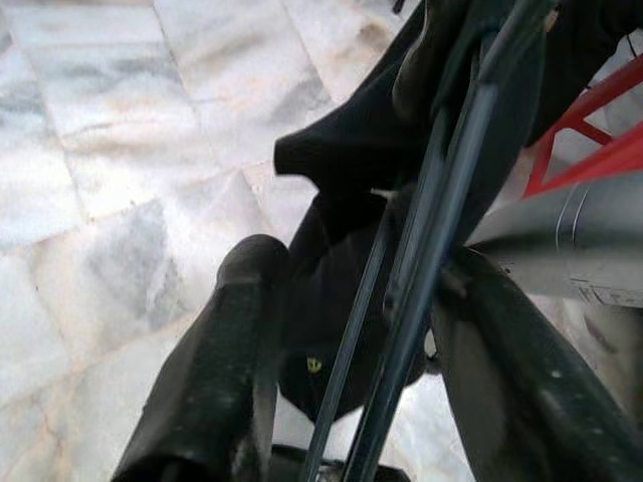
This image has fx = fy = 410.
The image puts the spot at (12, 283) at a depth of 73.3 cm.
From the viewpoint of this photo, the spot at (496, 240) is 39.7 cm away.
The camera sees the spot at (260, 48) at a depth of 102.2 cm.
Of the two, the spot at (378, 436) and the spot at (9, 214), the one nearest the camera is the spot at (378, 436).
